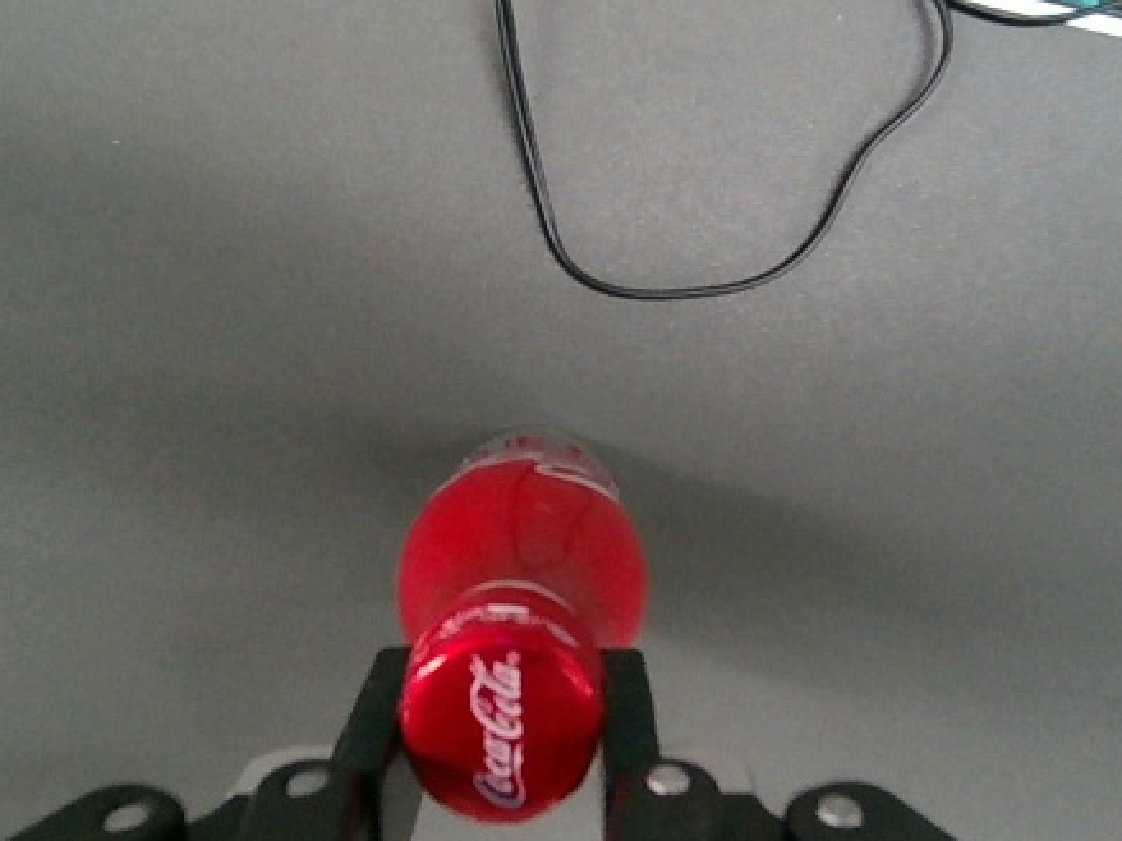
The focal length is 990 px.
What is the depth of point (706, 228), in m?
0.310
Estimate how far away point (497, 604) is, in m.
0.131
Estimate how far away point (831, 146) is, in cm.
31.1
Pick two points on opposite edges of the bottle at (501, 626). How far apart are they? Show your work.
True size ~ 4.1 cm
Edge pixels: (405, 626), (637, 626)
Size in pixels = 637 - 405 = 232 px
